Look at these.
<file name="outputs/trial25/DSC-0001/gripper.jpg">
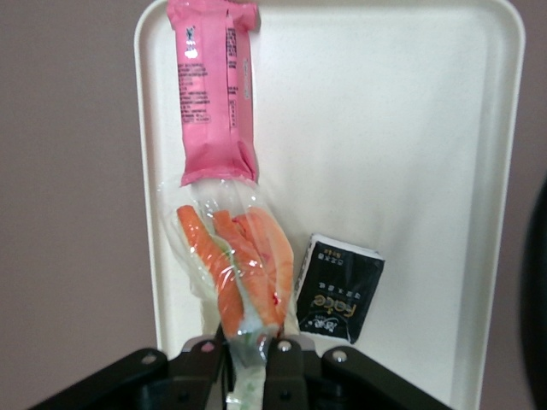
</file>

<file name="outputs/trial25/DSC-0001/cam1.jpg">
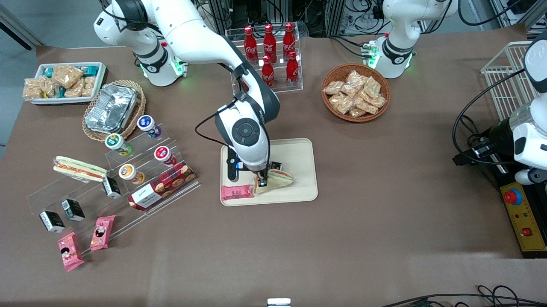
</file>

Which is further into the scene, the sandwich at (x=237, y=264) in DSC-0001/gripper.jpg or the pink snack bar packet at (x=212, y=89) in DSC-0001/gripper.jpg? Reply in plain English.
the pink snack bar packet
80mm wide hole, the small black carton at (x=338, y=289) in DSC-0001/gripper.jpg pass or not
yes
